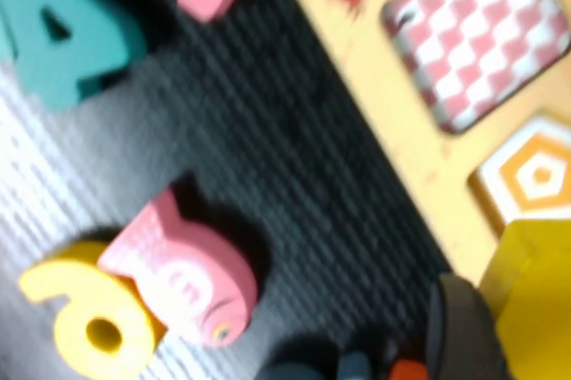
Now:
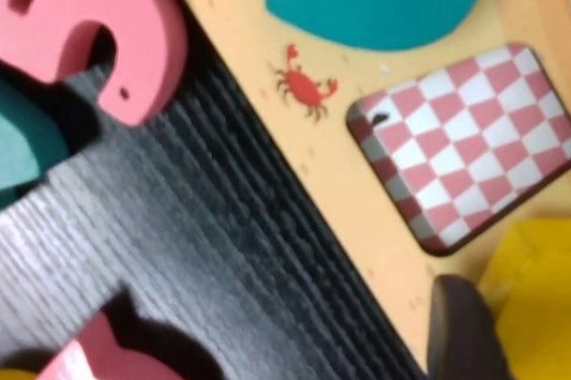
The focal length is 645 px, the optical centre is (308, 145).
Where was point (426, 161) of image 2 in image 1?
[444, 55]
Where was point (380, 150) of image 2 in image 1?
[407, 46]
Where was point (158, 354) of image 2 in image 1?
[213, 227]
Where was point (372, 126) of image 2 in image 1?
[400, 25]
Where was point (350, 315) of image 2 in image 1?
[376, 193]
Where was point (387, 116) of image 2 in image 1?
[413, 15]
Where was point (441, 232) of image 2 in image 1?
[454, 118]
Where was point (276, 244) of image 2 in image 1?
[316, 132]
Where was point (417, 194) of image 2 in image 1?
[435, 85]
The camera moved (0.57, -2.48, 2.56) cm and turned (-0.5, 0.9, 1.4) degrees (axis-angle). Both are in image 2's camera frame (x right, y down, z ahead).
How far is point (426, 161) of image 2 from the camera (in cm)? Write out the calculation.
In image 1: (444, 55)
Lens distortion: small
With the camera's turn undone = (444, 55) rotated by (0.5, -0.9, -1.4) degrees = (431, 46)
Disparity in y = 46 - 161 = -115 px
Pixels from centre = 46 - 145 = -99 px
Depth = (focal length * move down - pixels from centre * move ahead) / disparity = (645 * (-2.48) - (-99) * 2.56) / (-115) = (-1599.6 - (-253.44)) / (-115) = -1346.16 / (-115) = 11.7 cm
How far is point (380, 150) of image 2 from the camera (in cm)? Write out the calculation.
In image 1: (407, 46)
Lens distortion: small
With the camera's turn undone = (407, 46) rotated by (0.5, -0.9, -1.4) degrees = (394, 38)
Disparity in y = 38 - 150 = -112 px
Pixels from centre = 38 - 145 = -107 px
Depth = (focal length * move down - pixels from centre * move ahead) / disparity = (645 * (-2.48) - (-107) * 2.56) / (-112) = (-1599.6 - (-273.92)) / (-112) = -1325.68 / (-112) = 11.8 cm
